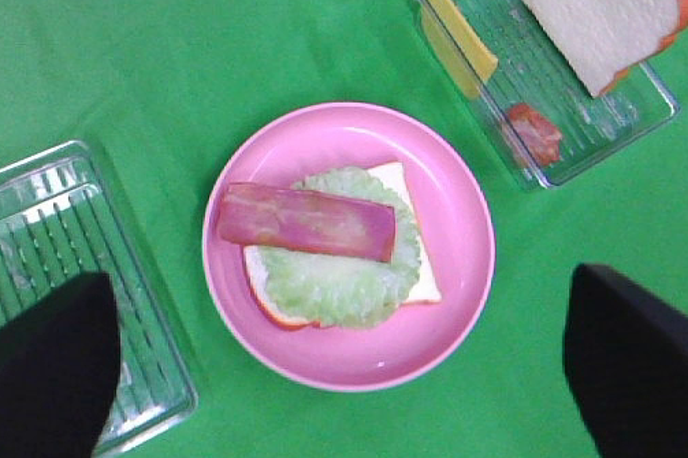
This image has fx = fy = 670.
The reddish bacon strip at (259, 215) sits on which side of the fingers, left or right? left
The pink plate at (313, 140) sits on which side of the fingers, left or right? left
